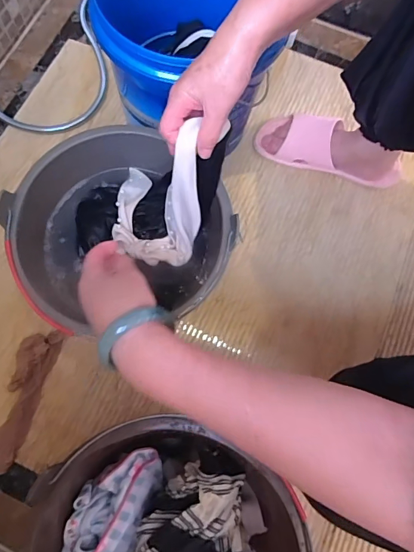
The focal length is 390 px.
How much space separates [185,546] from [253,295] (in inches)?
13.22

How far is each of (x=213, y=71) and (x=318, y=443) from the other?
311mm

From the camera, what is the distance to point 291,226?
64.8 cm

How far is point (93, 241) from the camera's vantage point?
1.685 ft

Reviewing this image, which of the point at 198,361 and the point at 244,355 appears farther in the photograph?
the point at 244,355

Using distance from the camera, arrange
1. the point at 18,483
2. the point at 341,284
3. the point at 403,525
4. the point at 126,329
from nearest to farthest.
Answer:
the point at 403,525, the point at 126,329, the point at 18,483, the point at 341,284

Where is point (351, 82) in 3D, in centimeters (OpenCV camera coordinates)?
(18.4, -25.0, 50.3)

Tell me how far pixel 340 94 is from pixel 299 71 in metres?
0.09

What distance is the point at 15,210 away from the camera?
17.41 inches

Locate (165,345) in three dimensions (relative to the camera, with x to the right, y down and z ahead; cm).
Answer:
(-3.1, 5.1, 28.2)

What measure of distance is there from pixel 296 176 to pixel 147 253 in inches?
12.77

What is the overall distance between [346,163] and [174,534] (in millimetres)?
565

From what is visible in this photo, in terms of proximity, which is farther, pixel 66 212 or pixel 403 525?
pixel 66 212

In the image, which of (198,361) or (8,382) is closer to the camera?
(198,361)

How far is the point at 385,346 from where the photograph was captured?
2.002ft

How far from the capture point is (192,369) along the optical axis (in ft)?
0.91

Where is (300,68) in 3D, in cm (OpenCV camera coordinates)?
(17.3, -38.9, 72.4)

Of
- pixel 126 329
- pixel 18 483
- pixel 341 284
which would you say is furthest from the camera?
pixel 341 284

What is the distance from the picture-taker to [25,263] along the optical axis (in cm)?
48.8

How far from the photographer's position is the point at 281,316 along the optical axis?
1.971 ft

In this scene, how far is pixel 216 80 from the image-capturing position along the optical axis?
34.5cm

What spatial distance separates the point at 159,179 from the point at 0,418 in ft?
1.31

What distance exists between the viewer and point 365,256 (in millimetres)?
636
